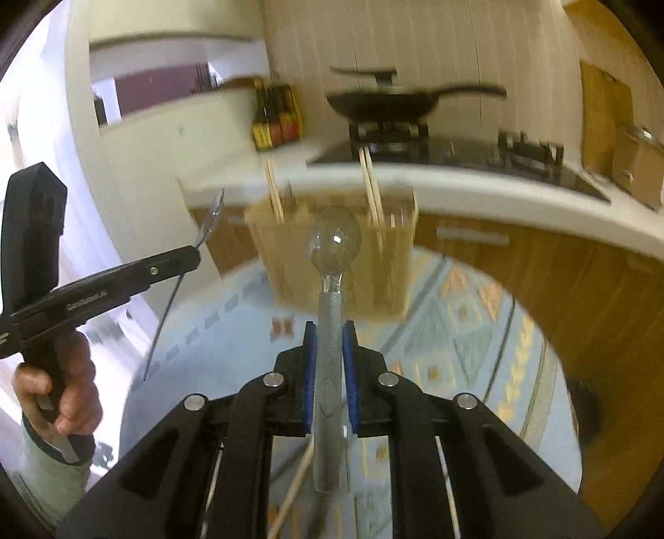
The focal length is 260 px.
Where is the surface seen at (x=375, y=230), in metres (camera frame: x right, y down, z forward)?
(0.042, -0.036, 0.233)

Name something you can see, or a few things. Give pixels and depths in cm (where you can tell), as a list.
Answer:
- loose chopstick (295, 489)
- beige slatted utensil basket (373, 269): 26.6 cm

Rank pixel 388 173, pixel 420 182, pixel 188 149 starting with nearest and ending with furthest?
pixel 420 182 < pixel 388 173 < pixel 188 149

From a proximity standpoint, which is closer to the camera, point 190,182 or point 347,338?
point 347,338

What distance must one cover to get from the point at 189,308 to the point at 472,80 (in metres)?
1.07

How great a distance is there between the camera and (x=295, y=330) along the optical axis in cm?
32.5

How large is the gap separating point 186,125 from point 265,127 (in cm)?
28.2

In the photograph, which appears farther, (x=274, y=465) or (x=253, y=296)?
(x=253, y=296)

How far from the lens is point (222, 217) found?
1.994 ft

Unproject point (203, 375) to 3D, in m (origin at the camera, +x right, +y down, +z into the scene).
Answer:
(-0.165, 0.138, 0.280)

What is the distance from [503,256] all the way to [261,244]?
433mm

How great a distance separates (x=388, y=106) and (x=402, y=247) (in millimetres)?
440

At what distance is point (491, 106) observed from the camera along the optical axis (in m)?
0.64

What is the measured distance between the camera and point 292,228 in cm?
25.9

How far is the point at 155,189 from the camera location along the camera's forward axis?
50.9 cm

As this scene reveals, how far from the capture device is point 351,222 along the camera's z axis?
15.7cm

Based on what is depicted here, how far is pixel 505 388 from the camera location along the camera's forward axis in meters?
0.21

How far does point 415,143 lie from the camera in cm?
58.9
